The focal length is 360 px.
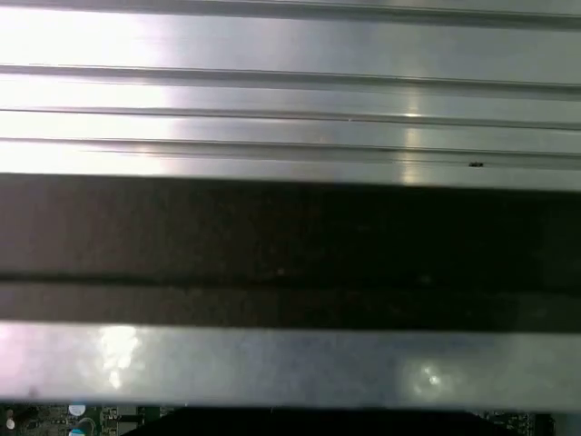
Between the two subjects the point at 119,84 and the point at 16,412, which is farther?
the point at 119,84

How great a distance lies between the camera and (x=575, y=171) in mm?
215

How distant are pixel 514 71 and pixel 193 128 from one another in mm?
189

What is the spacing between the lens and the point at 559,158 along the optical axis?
0.215 metres

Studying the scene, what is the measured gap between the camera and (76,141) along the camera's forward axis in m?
0.203

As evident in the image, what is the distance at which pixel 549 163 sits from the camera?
0.705 ft

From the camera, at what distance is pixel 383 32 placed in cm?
20.4

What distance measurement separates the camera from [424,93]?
8.21 inches

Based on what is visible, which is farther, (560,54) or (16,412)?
(560,54)

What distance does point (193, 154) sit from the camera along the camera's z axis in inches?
8.00

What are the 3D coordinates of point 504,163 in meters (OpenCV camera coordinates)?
(0.129, -0.035, 0.213)

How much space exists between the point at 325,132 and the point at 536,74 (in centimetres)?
12.8

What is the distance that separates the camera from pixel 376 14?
20.3 centimetres

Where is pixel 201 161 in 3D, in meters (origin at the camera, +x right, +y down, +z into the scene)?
(-0.049, -0.034, 0.202)

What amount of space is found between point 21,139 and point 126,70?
0.071 m

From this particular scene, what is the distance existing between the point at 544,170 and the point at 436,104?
0.074 meters
